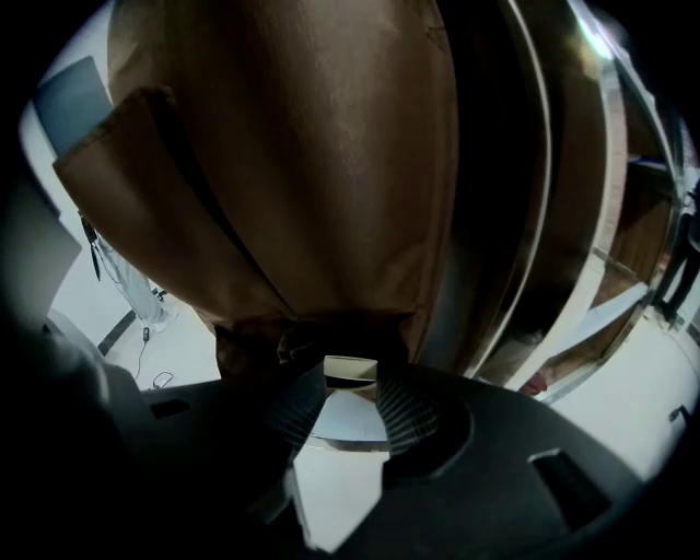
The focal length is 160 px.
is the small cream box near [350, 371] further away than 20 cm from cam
no
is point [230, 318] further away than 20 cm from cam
no
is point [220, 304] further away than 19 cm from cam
no
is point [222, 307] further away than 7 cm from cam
yes
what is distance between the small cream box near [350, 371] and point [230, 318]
roughly 10.4 cm
